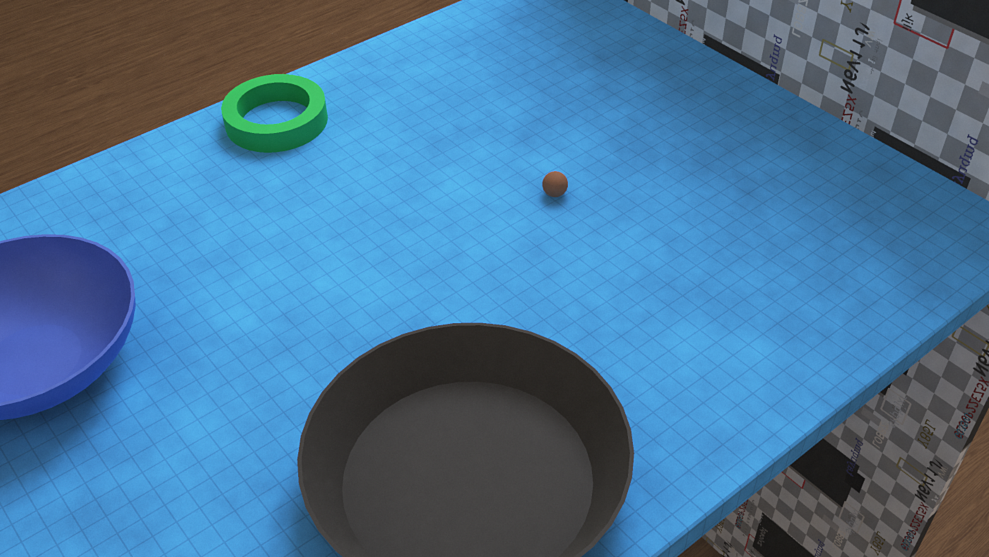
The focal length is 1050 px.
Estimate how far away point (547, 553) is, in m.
0.731
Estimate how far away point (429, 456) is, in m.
0.792
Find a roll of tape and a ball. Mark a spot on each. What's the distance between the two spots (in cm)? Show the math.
Roll of tape: at (277, 132), depth ≈ 105.6 cm
Ball: at (554, 184), depth ≈ 99.6 cm
Gap in the image plane ≈ 28.2 cm
Depth gap = 105.6 - 99.6 = 6.0 cm
Distance = √(gap in the image plane² + depth gap²) = √(28.2² + 6.0²) = 28.8 cm
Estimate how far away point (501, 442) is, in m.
0.800
